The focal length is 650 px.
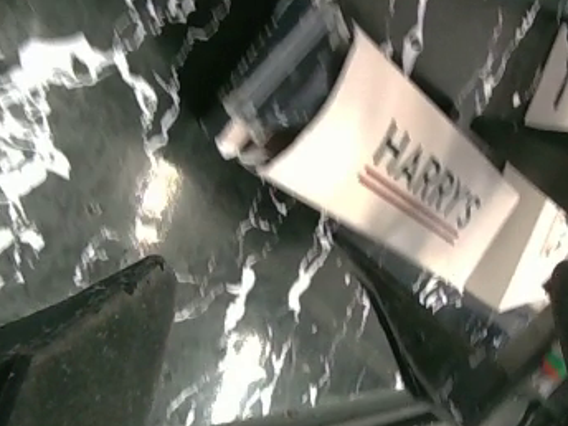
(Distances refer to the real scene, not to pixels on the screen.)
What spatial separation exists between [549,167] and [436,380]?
0.122 m

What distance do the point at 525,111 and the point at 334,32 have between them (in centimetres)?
19.0

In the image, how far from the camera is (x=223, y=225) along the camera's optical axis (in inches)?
10.05

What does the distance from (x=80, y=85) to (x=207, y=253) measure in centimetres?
8.7

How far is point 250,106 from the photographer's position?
0.625ft

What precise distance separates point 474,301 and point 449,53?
0.644 ft

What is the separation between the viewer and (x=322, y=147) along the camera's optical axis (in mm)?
208

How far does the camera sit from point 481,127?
0.296 meters

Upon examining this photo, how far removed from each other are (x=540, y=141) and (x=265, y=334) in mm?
152

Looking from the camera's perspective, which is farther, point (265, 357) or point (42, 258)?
point (265, 357)

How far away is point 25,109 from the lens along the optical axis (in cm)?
19.1

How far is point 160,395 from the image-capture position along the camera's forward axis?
28.3 cm

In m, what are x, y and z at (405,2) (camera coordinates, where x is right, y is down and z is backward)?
(0.049, -0.085, -0.252)

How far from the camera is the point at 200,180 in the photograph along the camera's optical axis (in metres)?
0.238

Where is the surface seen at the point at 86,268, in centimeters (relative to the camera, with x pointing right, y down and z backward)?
(-6.6, 1.8, -22.9)

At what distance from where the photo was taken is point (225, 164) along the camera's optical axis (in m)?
0.241

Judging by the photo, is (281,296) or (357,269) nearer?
(357,269)

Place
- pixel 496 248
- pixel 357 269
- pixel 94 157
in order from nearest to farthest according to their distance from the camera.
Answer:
1. pixel 94 157
2. pixel 357 269
3. pixel 496 248

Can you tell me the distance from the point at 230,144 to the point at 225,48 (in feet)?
0.127

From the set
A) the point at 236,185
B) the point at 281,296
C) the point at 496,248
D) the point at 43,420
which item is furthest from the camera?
the point at 496,248

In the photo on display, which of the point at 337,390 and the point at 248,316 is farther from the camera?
the point at 337,390

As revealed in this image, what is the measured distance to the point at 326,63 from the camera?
197 millimetres

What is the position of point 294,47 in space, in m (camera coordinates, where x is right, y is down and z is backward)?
(0.003, -0.049, -0.189)
